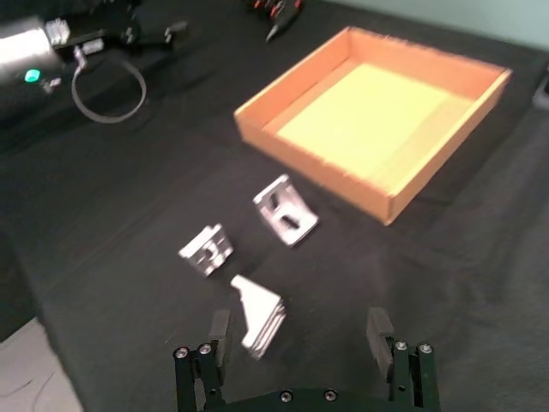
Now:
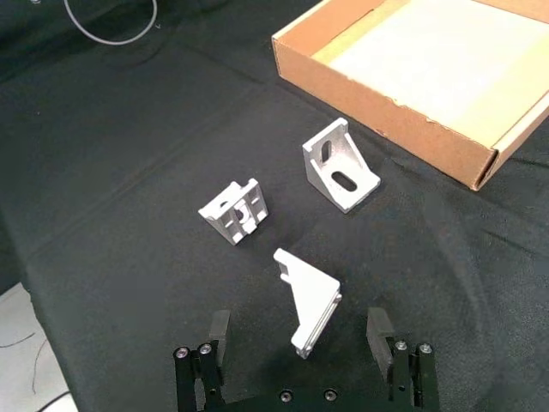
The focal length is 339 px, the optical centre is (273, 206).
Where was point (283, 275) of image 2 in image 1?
[241, 298]
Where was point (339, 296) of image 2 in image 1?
[281, 309]
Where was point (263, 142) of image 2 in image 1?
[230, 194]
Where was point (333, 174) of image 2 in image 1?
[282, 218]
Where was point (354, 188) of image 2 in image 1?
[297, 227]
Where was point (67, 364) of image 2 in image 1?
[77, 377]
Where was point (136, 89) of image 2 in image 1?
[129, 154]
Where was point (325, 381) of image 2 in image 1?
[274, 375]
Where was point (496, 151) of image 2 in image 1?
[389, 197]
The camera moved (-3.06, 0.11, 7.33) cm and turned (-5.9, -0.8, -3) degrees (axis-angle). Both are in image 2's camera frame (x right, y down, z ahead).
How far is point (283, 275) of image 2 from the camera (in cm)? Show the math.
Same point in image 1: (241, 298)
Lens distortion: small
Corrected for the turn = (241, 298) rotated by (5.9, 0.8, 3) degrees = (243, 260)
Shift in x = 243 − 283 = -40 px
Pixels from centre = 243 − 273 = -30 px
Depth = (focal length × move right − pixels from centre × move ahead) / shift = (339 × (-3.06) − (-30) × 7.33) / (-40) = (-1037.34 − (-219.9)) / (-40) = -817.44 / (-40) = 20.4 cm
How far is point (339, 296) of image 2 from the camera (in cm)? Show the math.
Same point in image 1: (281, 309)
Lens distortion: small
Corrected for the turn = (281, 309) rotated by (5.9, 0.8, 3) degrees = (281, 272)
Shift in x = 281 − 339 = -58 px
Pixels from centre = 281 − 273 = 8 px
Depth = (focal length × move right − pixels from centre × move ahead) / shift = (339 × (-3.06) − 8 × 7.33) / (-58) = (-1037.34 − 58.64) / (-58) = -1095.98 / (-58) = 18.9 cm
